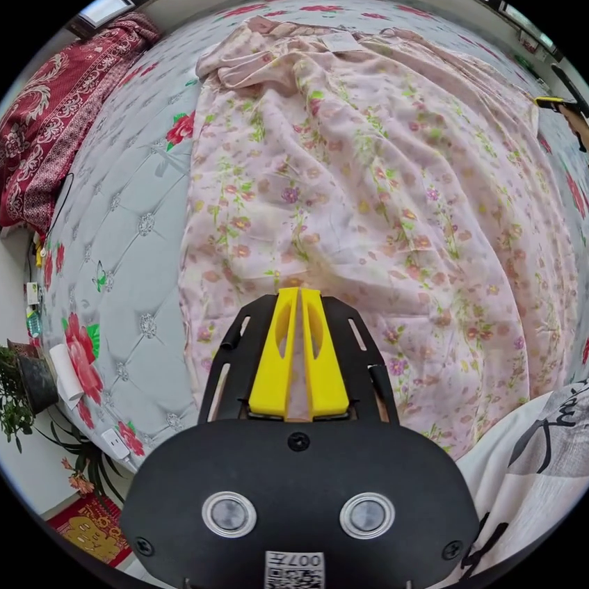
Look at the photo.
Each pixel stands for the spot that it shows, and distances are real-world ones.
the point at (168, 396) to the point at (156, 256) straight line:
19 cm
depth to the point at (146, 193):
23 cm
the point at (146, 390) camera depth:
23 cm
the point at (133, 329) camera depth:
23 cm
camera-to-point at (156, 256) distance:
22 cm
